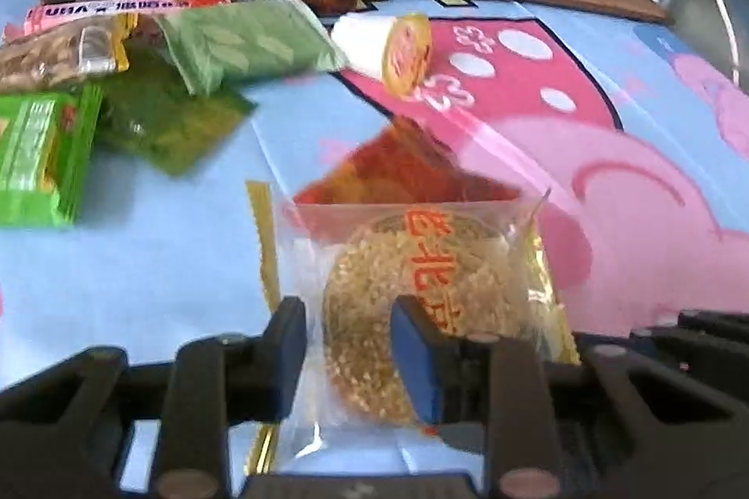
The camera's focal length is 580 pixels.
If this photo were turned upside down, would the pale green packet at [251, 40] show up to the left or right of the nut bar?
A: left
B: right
A

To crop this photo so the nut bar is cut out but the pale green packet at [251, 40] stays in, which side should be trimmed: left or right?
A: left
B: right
A

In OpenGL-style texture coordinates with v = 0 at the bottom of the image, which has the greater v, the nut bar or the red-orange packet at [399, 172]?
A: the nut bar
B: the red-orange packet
A

